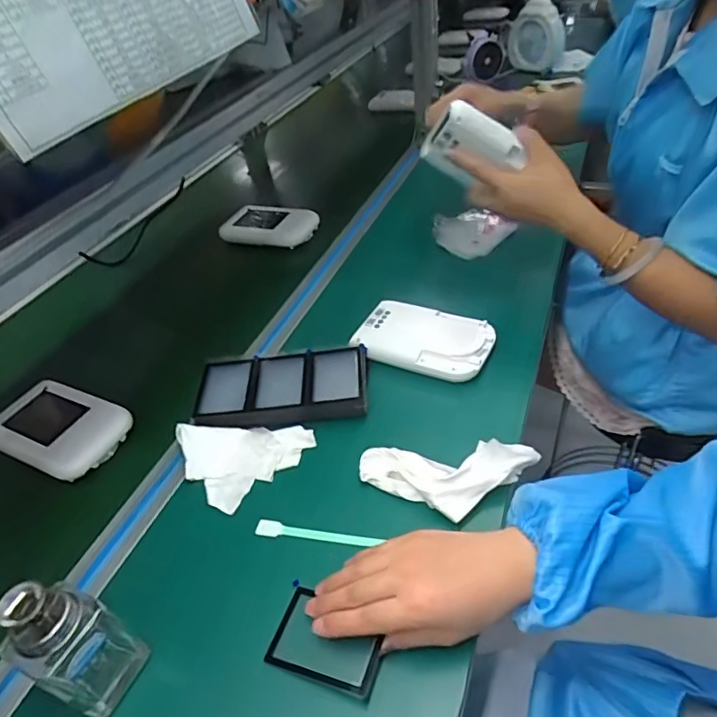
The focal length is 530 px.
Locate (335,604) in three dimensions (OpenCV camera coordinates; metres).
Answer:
(-0.017, 0.178, 0.380)

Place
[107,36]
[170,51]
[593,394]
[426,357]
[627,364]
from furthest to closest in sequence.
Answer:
[593,394] > [627,364] > [426,357] > [170,51] > [107,36]

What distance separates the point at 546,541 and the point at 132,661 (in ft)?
1.03

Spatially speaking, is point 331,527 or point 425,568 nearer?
point 425,568

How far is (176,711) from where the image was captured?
1.300 ft

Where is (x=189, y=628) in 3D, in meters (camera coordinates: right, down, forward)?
(-0.138, 0.220, 0.427)

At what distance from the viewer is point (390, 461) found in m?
0.49

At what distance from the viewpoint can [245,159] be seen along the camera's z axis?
128.2cm

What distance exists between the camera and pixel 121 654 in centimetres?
38.7

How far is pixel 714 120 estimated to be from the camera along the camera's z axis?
1.693 ft

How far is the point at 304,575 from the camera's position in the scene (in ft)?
1.47

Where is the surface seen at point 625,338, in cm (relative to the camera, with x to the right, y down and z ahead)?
(37.9, -2.8, 74.6)

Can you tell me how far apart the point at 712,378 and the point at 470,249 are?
0.36 metres

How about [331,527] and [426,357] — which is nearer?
[331,527]

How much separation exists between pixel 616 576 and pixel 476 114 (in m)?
0.46

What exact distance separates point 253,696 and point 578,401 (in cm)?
64.7

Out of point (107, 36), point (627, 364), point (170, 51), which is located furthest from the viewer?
point (627, 364)

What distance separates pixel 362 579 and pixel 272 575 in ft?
0.35

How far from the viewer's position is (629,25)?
736mm

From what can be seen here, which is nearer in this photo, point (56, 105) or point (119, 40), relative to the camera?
point (56, 105)

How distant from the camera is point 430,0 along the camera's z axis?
2.923ft

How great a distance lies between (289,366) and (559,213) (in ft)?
1.15

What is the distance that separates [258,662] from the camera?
1.389 ft
